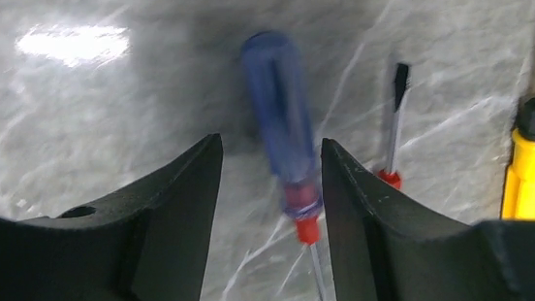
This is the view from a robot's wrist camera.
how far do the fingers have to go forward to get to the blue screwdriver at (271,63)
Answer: 0.016 m
